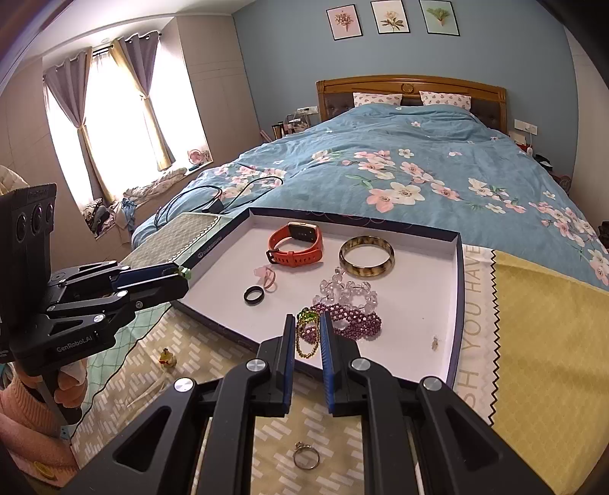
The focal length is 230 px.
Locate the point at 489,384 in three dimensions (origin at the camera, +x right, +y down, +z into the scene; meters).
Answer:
(0.143, 0.094, 0.121)

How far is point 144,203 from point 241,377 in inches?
87.36

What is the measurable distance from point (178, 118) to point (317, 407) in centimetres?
282.0

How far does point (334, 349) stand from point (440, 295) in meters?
0.16

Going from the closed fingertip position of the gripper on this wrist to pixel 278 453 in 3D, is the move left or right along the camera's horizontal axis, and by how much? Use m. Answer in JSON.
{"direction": "left", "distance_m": 0.020}

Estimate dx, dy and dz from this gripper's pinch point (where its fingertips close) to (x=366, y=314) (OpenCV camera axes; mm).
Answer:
(52, 7, 65)

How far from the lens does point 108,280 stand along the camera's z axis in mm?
140

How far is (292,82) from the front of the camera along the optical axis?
197.5cm

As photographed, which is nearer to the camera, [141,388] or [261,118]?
[141,388]

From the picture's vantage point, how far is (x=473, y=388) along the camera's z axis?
125 millimetres

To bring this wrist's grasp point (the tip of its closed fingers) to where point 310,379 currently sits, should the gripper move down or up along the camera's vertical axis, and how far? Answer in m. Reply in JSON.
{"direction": "down", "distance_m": 0.053}

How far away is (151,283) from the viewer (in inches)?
5.23

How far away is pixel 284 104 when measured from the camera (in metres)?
2.22

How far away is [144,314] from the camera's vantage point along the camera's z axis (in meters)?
0.25

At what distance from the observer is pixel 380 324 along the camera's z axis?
0.18 m

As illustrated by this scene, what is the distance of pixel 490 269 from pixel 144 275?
0.34 meters

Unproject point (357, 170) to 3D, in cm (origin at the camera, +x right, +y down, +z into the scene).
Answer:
(13.7, -24.8, 57.6)

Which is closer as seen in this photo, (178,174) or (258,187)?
(258,187)

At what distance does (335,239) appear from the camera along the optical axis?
292 millimetres

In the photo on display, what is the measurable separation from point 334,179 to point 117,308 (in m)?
0.54

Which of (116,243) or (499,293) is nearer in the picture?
(499,293)

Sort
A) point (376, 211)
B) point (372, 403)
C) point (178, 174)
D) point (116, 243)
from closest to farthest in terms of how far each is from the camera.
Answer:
point (372, 403)
point (376, 211)
point (116, 243)
point (178, 174)

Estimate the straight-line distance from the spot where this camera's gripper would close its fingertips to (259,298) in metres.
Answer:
0.12

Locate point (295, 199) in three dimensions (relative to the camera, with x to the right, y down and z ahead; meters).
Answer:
(-0.024, -0.151, 0.534)

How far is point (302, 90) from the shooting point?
2.00 m

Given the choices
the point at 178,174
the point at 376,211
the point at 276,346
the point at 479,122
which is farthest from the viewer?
the point at 178,174

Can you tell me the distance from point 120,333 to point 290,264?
0.25 m
